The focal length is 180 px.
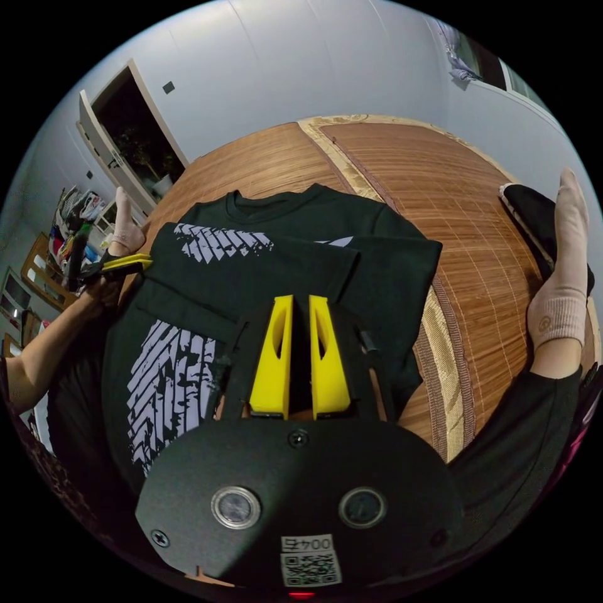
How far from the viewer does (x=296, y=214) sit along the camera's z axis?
29.6cm

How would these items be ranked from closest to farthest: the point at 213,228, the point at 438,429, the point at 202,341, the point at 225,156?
1. the point at 438,429
2. the point at 202,341
3. the point at 213,228
4. the point at 225,156

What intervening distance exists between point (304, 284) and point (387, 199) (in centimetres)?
24.7

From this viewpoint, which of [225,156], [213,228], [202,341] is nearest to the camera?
[202,341]

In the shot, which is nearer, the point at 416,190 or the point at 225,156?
the point at 416,190

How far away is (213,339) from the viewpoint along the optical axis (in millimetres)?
226

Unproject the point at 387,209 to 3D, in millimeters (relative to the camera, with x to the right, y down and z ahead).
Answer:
(142, -163, 249)

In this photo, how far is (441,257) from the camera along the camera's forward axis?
0.683 feet

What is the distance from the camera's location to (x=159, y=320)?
26.8 centimetres

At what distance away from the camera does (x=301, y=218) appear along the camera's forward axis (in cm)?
28.8

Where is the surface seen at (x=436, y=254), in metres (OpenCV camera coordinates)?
(0.180, -0.070, 0.190)

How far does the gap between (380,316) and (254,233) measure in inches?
9.68

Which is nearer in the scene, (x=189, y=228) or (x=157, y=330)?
(x=157, y=330)

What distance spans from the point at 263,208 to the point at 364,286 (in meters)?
0.28

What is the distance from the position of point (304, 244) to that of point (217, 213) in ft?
0.99

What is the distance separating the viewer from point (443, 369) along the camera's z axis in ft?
0.50

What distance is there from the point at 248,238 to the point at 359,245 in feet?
0.61

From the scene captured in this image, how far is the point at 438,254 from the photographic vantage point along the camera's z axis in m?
0.19

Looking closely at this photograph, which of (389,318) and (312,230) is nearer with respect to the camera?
(389,318)

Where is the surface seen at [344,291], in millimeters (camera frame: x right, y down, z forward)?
(50, -19, 208)

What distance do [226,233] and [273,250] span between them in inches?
5.36

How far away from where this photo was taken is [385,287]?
19.4 cm

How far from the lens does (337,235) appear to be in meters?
0.25
